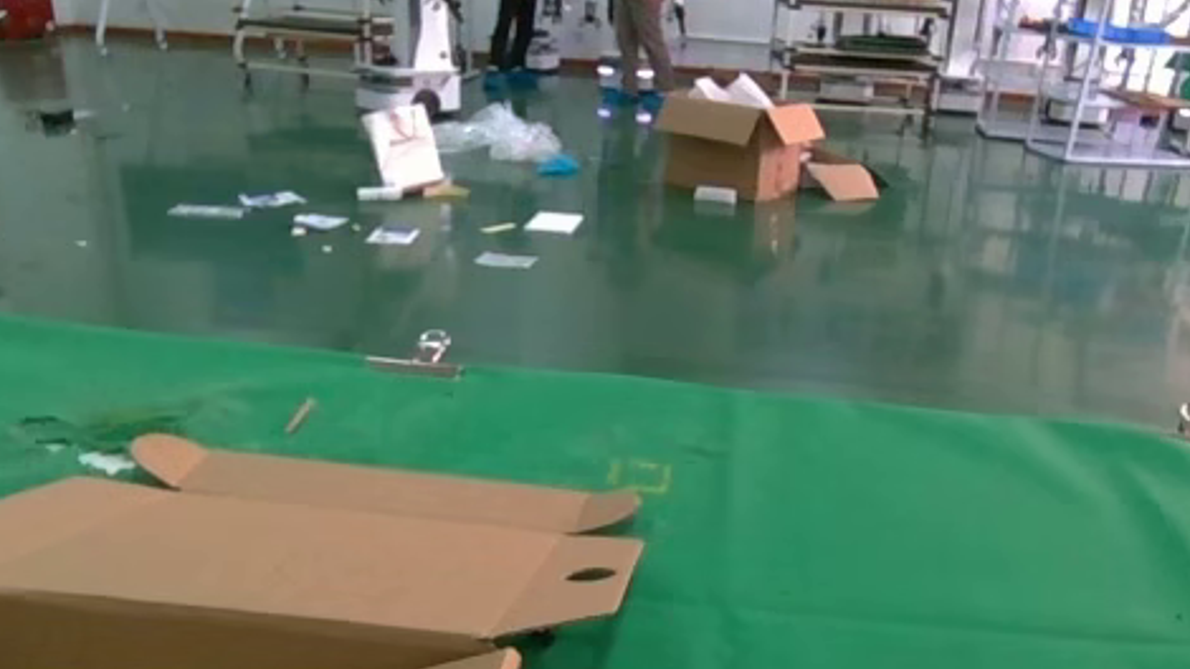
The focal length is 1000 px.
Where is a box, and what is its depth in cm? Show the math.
Position in the image: (738, 148)
Endpoints: (670, 143), (801, 155)
Span in pixels = √((801 − 670)² + (155 − 143)²) = 132 px
Physical span ≈ 55.7 cm
Distance = focal length × physical span / span in pixels = 1000 × 55.7 / 132 = 422.0 cm
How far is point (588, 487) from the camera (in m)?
0.619
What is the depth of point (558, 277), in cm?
319.9
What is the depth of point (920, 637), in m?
0.501
